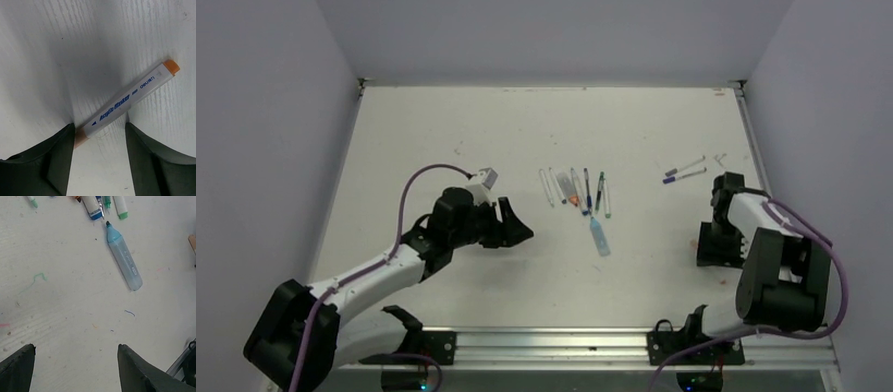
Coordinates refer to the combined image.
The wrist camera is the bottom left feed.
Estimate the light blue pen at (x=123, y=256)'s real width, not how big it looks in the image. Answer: It measures about 2.1 cm.
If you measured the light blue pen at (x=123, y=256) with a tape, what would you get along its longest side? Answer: It comes to about 10.2 cm.
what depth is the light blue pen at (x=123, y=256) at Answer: Estimated at 30.2 cm.
